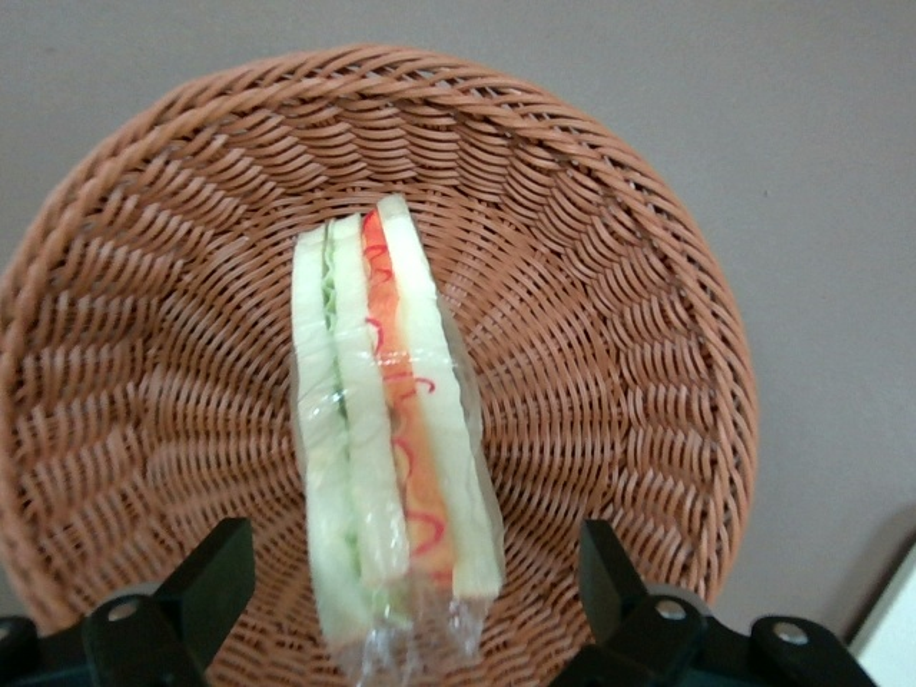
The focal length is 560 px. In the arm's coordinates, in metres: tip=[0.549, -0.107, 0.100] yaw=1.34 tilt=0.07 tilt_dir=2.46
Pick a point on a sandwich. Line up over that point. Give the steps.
Sandwich: at (388, 445)
Going straight down, the gripper lands at: (420, 528)
Offset right in the image ≈ -0.009 m
Offset up in the image ≈ 0.026 m
Image right, in the arm's axes = (cos(yaw), sin(yaw)) = (cos(1.34), sin(1.34)) = (0.229, 0.973)
Image up, in the arm's axes = (-sin(yaw), cos(yaw)) = (-0.973, 0.229)
Move = offset right × image right + offset up × image up = -0.009 × (0.229, 0.973) + 0.026 × (-0.973, 0.229) = (-0.027, -0.003) m
Goal = tip + move = (0.549, -0.107) + (-0.027, -0.003) = (0.522, -0.110) m
Length of the move = √((-0.027)² + (-0.003)²) = 0.027 m
Lined up before the move (within 0.02 m)? 0.027 ≥ 0.02, so no
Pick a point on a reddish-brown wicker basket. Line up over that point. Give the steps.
Reddish-brown wicker basket: at (616, 301)
Going straight down, the gripper lands at: (420, 528)
Offset right in the image ≈ 0.080 m
Offset up in the image ≈ 0.065 m
Image right, in the arm's axes = (cos(yaw), sin(yaw)) = (cos(1.34), sin(1.34)) = (0.229, 0.973)
Image up, in the arm's axes = (-sin(yaw), cos(yaw)) = (-0.973, 0.229)
Move = offset right × image right + offset up × image up = 0.080 × (0.229, 0.973) + 0.065 × (-0.973, 0.229) = (-0.045, 0.093) m
Goal = tip + move = (0.549, -0.107) + (-0.045, 0.093) = (0.504, -0.014) m
Length of the move = √((-0.045)² + 0.093²) = 0.103 m
Lined up before the move (within 0.02 m)? 0.103 ≥ 0.02, so no
